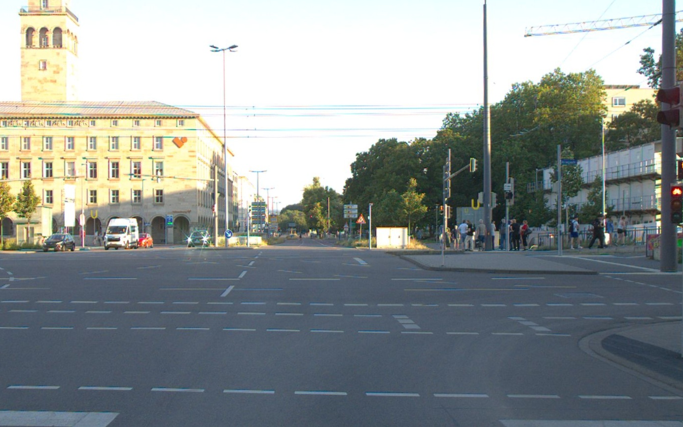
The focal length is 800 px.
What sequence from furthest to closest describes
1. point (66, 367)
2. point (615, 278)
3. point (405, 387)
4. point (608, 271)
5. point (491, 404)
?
1. point (608, 271)
2. point (615, 278)
3. point (66, 367)
4. point (405, 387)
5. point (491, 404)

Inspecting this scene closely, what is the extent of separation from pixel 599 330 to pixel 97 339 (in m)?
7.80

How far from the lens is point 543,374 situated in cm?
892

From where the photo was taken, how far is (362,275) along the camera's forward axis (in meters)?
24.0

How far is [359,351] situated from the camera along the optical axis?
10.3m

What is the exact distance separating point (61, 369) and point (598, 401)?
555cm

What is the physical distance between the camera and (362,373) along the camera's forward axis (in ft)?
28.8

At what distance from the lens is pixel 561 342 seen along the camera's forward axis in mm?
11408

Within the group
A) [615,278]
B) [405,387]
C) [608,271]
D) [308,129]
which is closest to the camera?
[405,387]

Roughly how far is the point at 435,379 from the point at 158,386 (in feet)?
9.59

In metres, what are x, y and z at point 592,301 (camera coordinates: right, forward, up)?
(5.23, 16.79, -1.75)

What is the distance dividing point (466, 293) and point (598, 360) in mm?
8442

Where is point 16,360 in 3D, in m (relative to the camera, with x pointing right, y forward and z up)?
(-3.75, 9.03, -1.61)

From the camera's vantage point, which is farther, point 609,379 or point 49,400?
point 609,379

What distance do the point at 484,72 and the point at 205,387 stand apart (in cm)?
4121

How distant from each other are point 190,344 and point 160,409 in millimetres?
3762

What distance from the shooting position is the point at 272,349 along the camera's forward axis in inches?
406

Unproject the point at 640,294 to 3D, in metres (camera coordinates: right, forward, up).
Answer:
(6.69, 18.04, -1.73)

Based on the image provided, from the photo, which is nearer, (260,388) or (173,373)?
(260,388)

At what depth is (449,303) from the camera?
1637 cm

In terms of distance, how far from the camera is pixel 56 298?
1685cm

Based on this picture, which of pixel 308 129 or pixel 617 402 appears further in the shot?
pixel 308 129

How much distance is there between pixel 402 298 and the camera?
57.3 feet
